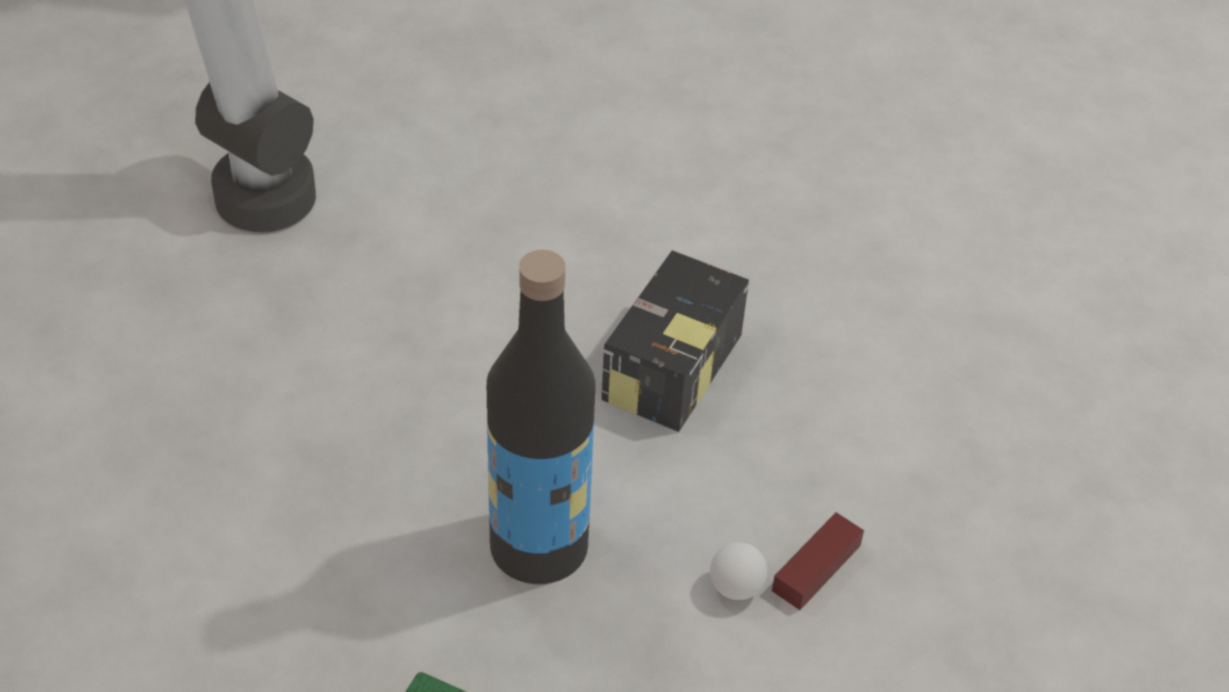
> How long is the box near (673, 340), measured along its longest visible side? Tell me briefly.
Probably 0.14 metres.
> 0.2 metres wide hole, the box near (673, 340) pass or not
yes
> Can the hand, opened 0.04 metres, get around the bottle?
no
> Width across the ball, please. Tell me briefly.
About 0.04 metres.
> How much is the distance from the bottle near (540, 435) to the ball near (738, 571)? Tell me briefly.
Looks like 0.20 metres.
